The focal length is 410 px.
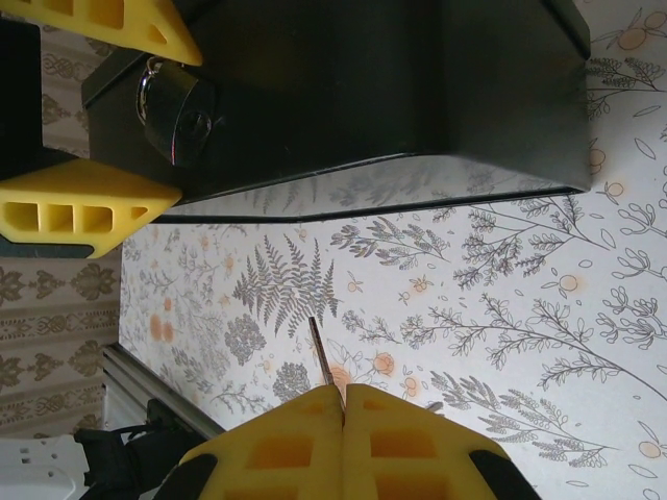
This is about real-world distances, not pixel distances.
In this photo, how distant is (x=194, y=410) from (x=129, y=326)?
0.745 ft

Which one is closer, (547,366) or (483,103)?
(483,103)

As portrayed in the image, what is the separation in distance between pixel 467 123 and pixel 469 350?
7.82 inches

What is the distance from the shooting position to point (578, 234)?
8.77 inches

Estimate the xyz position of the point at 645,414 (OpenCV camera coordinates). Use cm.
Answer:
(15.6, 8.3, 20.4)

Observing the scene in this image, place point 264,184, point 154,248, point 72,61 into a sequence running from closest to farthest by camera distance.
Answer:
point 264,184
point 154,248
point 72,61

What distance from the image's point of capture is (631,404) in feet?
0.681

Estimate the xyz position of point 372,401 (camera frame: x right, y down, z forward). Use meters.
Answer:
(0.007, 0.030, 0.081)

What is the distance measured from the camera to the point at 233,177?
140 mm

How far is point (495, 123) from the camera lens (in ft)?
0.383

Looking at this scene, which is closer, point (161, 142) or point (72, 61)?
point (161, 142)

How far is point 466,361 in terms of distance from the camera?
26.8 cm

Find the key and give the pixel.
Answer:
(321,354)

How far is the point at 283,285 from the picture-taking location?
1.294 feet

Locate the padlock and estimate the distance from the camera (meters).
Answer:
(177, 109), 0.141 meters

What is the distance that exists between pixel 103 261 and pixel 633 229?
2.546 feet

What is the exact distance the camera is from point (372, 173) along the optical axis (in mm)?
118

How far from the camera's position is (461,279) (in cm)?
27.1

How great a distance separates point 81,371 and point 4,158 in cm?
70.2
